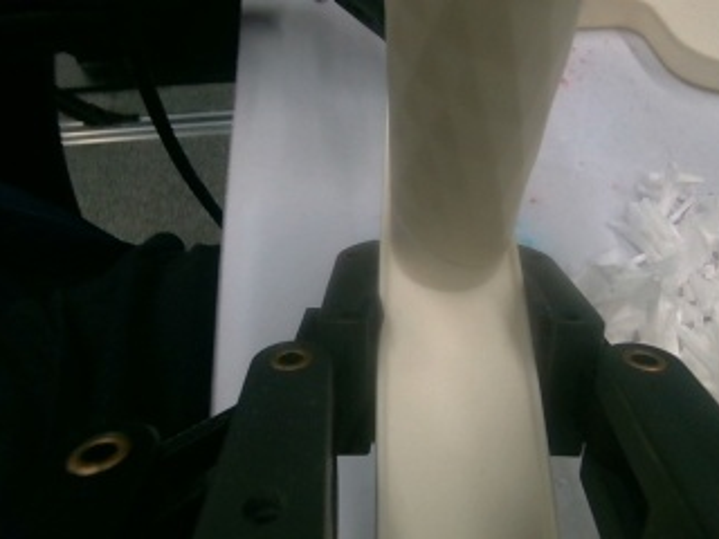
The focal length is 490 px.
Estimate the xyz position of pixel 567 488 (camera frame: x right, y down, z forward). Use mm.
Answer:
(62, 65, 140)

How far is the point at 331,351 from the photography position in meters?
0.080

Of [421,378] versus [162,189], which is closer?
[421,378]

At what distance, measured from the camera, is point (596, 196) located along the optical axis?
0.215m

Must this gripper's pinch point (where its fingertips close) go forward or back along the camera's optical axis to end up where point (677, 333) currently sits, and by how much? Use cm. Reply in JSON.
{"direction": "forward", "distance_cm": 6.0}

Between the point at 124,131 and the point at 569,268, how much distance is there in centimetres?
144.6

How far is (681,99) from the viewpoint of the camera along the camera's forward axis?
0.831ft

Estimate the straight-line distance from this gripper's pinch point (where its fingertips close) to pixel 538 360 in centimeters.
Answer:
3.3

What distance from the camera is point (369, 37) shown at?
0.970 feet

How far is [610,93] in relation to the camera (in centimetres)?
25.9

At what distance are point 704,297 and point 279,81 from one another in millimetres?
232

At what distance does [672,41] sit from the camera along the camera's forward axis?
25.7 cm

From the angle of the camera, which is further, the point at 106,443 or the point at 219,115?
the point at 219,115

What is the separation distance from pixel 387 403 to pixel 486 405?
16mm

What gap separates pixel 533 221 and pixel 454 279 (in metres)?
0.132

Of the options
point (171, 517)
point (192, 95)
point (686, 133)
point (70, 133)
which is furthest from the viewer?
point (192, 95)

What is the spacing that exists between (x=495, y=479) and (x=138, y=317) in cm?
23.1

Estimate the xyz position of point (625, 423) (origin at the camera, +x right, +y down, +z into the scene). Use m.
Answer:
(0.035, 0.020, 0.060)

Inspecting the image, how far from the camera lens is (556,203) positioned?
21.4cm

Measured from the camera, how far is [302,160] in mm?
237

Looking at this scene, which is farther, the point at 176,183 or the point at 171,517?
the point at 176,183

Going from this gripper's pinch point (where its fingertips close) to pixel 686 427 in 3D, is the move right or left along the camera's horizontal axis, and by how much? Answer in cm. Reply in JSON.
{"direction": "right", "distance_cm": 2.1}

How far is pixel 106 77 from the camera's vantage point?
1526 mm

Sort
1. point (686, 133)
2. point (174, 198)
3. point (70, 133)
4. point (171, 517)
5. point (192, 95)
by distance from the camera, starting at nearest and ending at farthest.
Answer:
1. point (171, 517)
2. point (686, 133)
3. point (174, 198)
4. point (70, 133)
5. point (192, 95)

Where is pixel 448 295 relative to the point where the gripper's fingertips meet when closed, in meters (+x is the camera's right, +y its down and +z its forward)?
(-0.002, -0.002, -0.020)

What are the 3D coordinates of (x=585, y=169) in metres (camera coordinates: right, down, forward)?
(0.109, -0.048, 0.226)

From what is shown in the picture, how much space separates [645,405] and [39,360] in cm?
25.2
